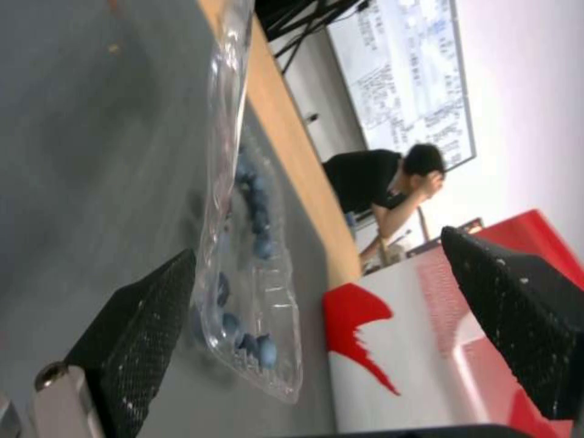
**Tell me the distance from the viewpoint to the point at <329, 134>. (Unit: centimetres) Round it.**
309 centimetres.

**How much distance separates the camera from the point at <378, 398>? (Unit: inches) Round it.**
13 inches.

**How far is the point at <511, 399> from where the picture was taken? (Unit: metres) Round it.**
0.27 metres.

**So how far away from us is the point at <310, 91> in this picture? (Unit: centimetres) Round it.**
288 centimetres.

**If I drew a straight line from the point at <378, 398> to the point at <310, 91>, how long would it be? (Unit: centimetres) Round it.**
277 centimetres.

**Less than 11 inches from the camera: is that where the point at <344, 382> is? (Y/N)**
N.

